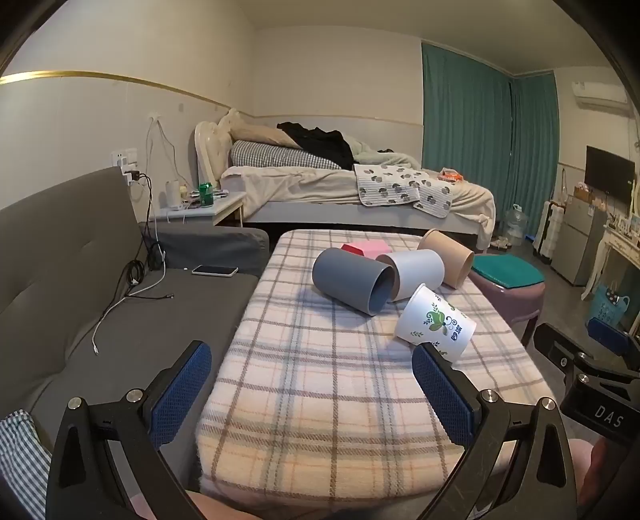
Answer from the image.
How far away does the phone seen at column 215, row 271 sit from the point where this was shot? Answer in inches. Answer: Estimated at 32.3in.
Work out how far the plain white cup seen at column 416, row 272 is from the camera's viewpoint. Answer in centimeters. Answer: The camera is 31.6cm from the plain white cup seen at column 416, row 272.
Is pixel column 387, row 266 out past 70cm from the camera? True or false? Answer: false
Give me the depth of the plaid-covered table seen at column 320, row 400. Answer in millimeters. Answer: I'd estimate 196mm.
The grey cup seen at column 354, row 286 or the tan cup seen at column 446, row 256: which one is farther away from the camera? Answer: It's the tan cup.
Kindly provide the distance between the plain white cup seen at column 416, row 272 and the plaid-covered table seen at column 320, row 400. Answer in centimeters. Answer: It comes to 21.1cm.
